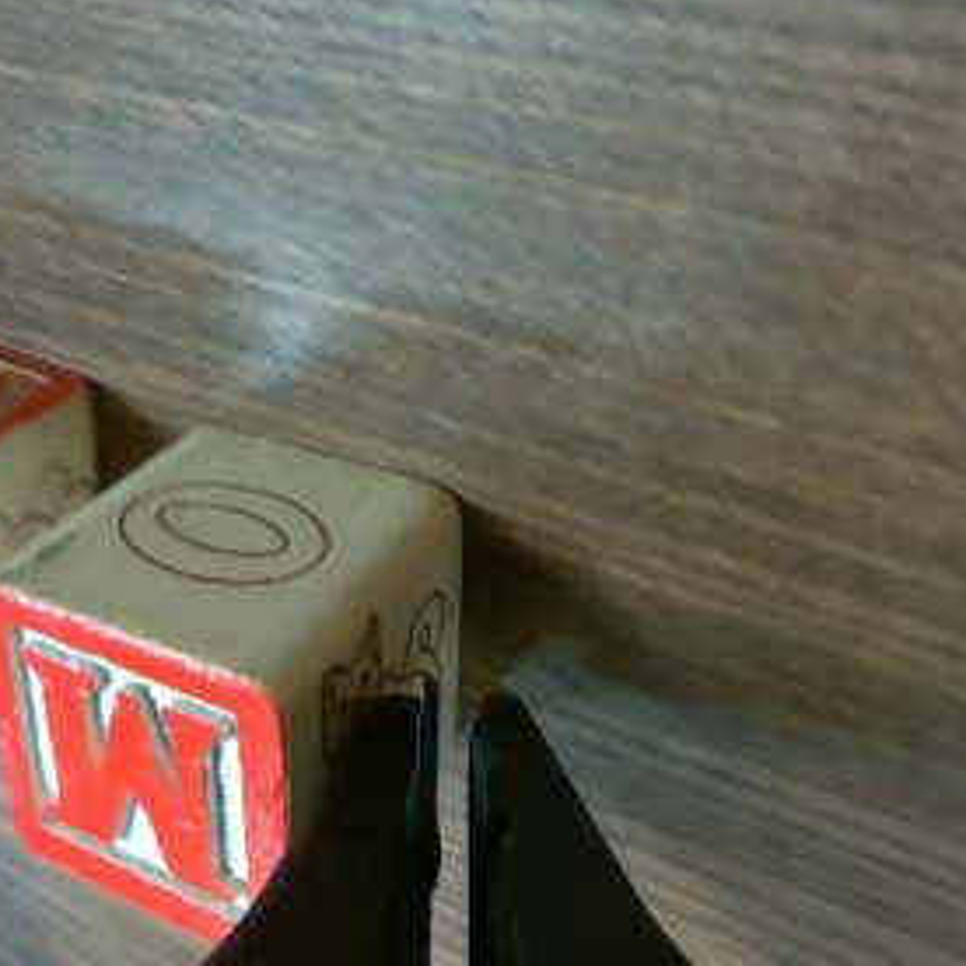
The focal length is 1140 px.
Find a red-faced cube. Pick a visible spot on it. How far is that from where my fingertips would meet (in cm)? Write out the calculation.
Where the fingertips would meet: at (448, 750), depth ≈ 9.5 cm
Red-faced cube: at (232, 603), depth ≈ 8.9 cm
Forward = object depth - fingertip depth = 8.9 - 9.5 = -0.6 cm
Right of the fingertips ≈ -1.7 cm
Down from the fingertips ≈ -1.4 cm
Straight-line distance = √(forward² + right² + down²) = √((-0.6)² + (-1.7)² + (-1.4)²) = 2.3 cm
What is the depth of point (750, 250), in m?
0.083
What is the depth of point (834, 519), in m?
0.088
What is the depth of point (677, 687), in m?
0.101
